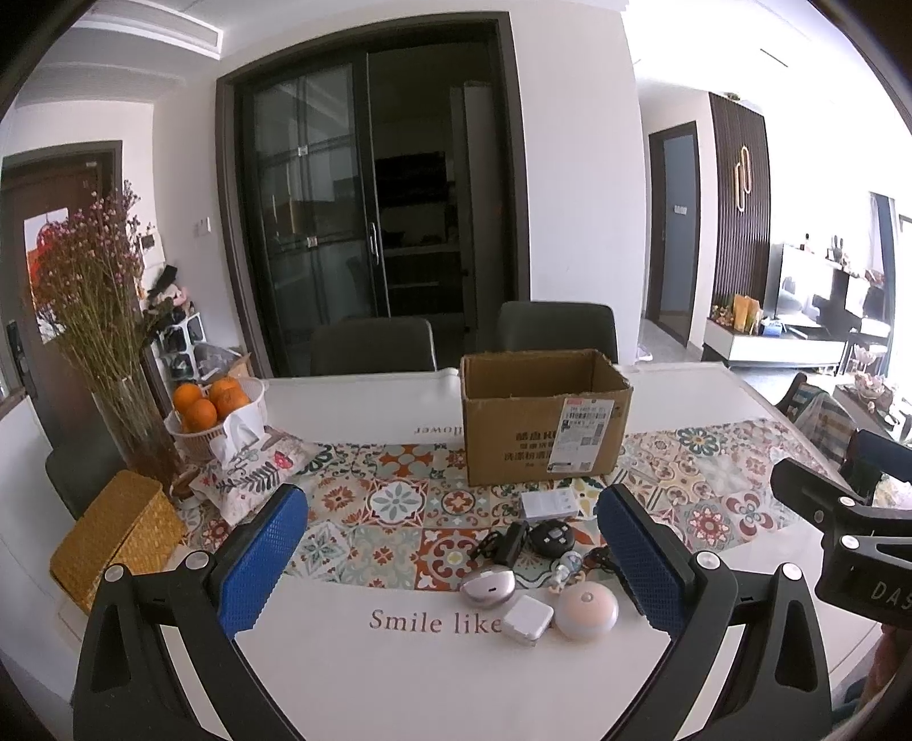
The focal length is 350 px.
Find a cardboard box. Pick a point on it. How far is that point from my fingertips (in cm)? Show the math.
Where the fingertips would meet: at (451, 479), depth ≈ 13.1 cm
Cardboard box: at (536, 407), depth ≈ 44.0 cm
Forward = object depth - fingertip depth = 44.0 - 13.1 = 30.9 cm
Right of the fingertips ≈ 10.8 cm
Down from the fingertips ≈ -0.9 cm
Straight-line distance = √(forward² + right² + down²) = √(30.9² + 10.8² + (-0.9)²) = 32.7 cm
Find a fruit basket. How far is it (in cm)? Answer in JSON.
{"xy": [191, 443], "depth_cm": 55.5}
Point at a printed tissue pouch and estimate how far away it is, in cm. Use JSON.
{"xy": [239, 487], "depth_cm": 45.5}
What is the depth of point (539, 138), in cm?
124.2
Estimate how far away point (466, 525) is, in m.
0.452
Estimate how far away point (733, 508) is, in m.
0.391
